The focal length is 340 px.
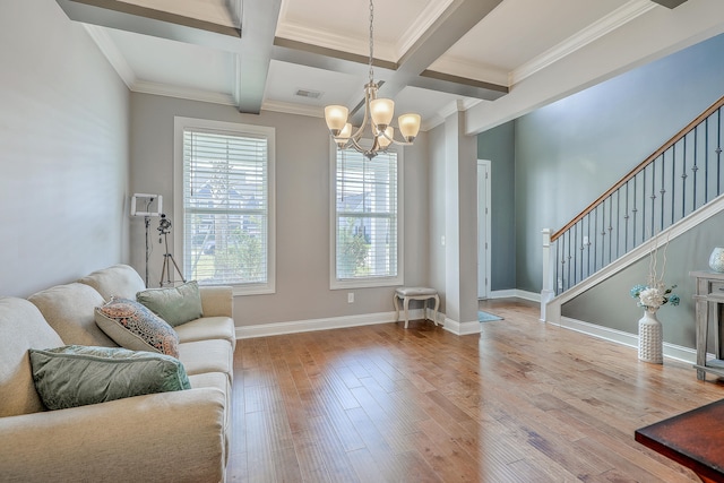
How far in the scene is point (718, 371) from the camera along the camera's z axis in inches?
107

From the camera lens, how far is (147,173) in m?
3.63

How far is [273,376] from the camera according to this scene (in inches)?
116

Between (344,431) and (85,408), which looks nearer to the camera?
(85,408)

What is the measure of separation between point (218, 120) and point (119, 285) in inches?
90.2

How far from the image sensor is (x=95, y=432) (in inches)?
40.5

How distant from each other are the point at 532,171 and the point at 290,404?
6038 mm

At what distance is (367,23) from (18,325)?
2.76 metres

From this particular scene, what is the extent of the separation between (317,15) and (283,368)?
9.72 feet

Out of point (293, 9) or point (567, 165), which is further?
point (567, 165)

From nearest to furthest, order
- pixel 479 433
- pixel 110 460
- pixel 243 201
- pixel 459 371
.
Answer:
1. pixel 110 460
2. pixel 479 433
3. pixel 459 371
4. pixel 243 201

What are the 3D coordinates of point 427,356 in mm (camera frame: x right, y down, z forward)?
(663, 1177, 3428)

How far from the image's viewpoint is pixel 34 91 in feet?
6.14

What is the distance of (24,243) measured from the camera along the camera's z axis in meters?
1.81

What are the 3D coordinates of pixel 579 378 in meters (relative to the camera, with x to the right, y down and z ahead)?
(1.87, 1.18, 2.89)

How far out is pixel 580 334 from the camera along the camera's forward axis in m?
4.20

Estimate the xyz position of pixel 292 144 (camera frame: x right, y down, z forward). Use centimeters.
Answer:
(-87, -121, 419)

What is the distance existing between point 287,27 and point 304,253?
8.12ft

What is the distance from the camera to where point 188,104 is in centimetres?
376

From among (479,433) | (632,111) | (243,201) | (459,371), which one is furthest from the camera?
(632,111)

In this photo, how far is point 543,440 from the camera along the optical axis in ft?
6.58

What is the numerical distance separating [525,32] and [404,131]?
1314 mm

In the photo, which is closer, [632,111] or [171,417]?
[171,417]
